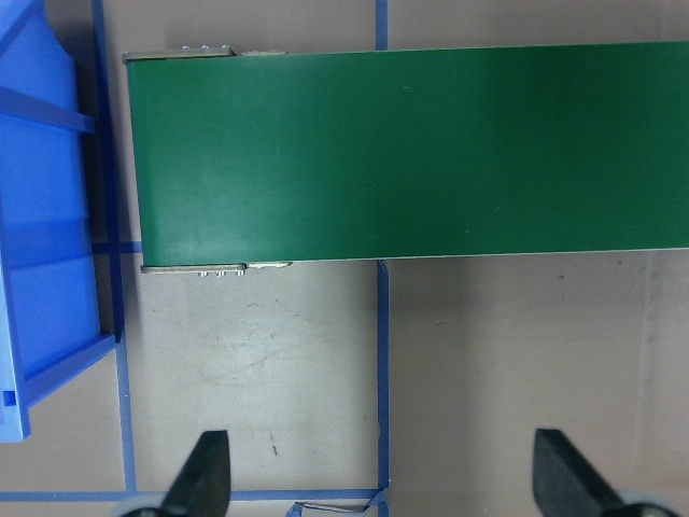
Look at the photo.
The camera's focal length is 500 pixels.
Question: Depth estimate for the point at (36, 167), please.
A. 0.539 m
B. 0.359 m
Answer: B

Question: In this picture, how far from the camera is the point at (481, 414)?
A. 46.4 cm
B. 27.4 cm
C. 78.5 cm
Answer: A

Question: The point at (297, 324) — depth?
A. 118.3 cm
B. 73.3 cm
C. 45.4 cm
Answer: C

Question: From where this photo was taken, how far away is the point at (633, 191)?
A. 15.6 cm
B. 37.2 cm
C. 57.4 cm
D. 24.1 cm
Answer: B

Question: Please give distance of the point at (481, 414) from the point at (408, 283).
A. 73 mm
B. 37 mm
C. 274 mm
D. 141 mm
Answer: D

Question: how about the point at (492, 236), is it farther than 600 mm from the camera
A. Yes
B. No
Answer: B

